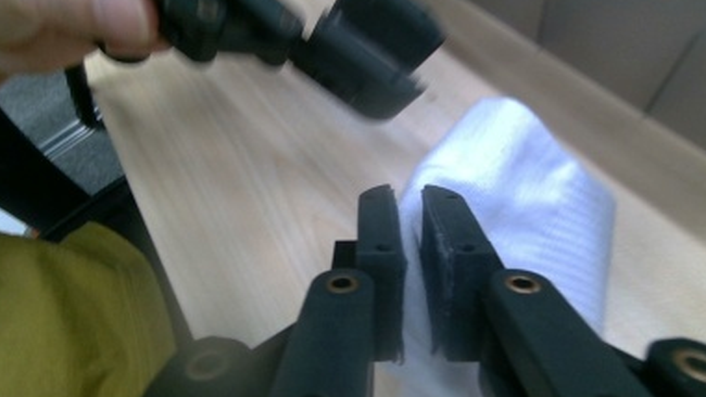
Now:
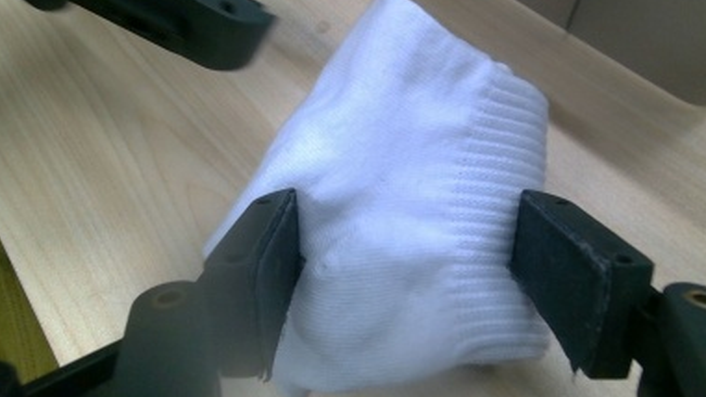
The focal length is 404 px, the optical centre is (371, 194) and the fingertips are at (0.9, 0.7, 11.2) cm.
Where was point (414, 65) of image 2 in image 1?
[523, 151]
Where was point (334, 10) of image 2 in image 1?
[441, 83]
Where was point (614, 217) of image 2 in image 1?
[687, 277]
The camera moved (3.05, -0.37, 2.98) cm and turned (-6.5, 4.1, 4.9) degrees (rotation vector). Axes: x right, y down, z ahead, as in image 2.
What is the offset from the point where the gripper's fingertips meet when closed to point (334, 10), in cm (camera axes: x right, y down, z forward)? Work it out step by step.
Same point in image 1: (441, 83)
Lens distortion: small
Corrected for the turn = (441, 83) rotated by (6.5, -4.1, -4.9) degrees = (402, 29)
Shift in x = 402 - 334 = 68 px
Pixels from centre = 402 - 371 = 31 px
Depth = (focal length * move right - pixels from centre * move ahead) / shift = (404 * 3.05 - 31 * 2.98) / 68 = (1232.2 - 92.38) / 68 = 1139.82 / 68 = 16.8 cm
Right of the camera = (x - centre x) * depth / focal length = (334 - 371) * 16.8 / 404 = -1.5 cm
Down from the camera = (y - centre y) * depth / focal length = (10 - 194) * 16.8 / 404 = -7.7 cm
Offset = (right, down, depth) - fingertips = (-1.5, -7.7, 16.8) - (0.9, 0.7, 11.2) = (-2.4, -8.4, 5.6) cm
Would the fingertips close on that exact spot? no
